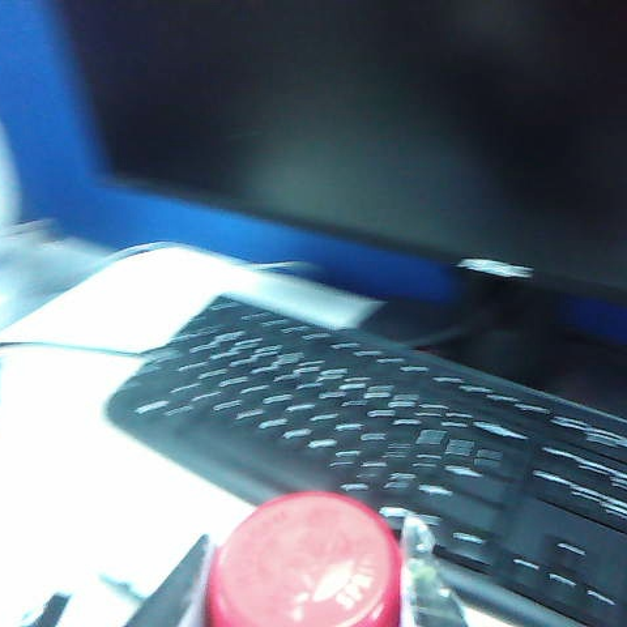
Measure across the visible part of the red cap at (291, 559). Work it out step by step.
True size ≈ 2.9 cm
Edge pixels: (214, 559), (400, 559)
Apparent size = 400 - 214 = 186 px
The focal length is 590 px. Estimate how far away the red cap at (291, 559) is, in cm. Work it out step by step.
Distance = focal length · true size / apparent size = 590 · 2.9 / 186 = 9.2 cm
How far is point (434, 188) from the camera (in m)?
0.33
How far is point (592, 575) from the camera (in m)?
0.31
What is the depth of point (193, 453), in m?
0.39
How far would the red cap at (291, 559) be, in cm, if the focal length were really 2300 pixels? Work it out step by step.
Distance = focal length · true size / apparent size = 2300 · 2.9 / 186 = 35.9 cm
